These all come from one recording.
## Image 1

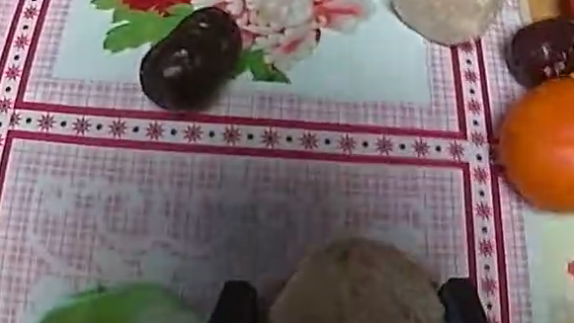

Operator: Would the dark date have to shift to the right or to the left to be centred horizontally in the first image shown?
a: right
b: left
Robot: a
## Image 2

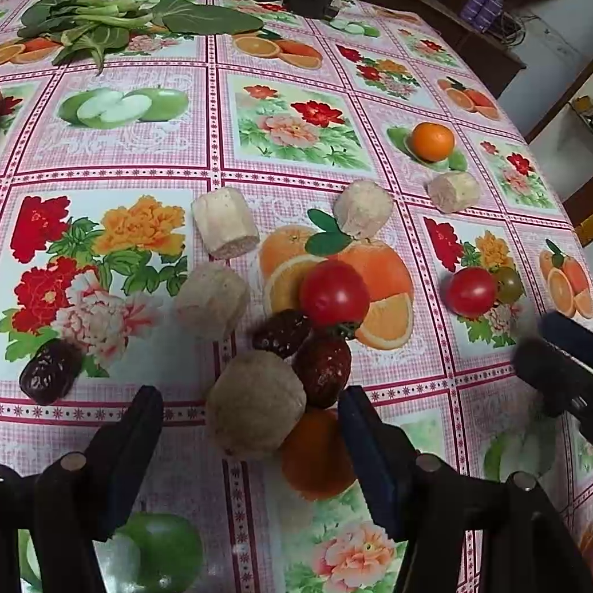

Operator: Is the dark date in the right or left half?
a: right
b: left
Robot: b
